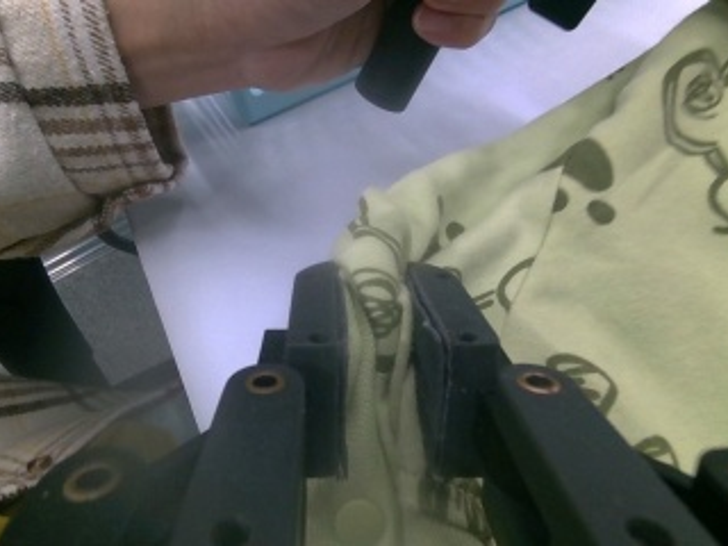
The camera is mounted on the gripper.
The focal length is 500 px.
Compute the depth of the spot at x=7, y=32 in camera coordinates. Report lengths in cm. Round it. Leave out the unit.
18

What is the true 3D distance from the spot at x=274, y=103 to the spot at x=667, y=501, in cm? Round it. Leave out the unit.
27

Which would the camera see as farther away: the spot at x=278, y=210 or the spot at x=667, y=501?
spot at x=278, y=210

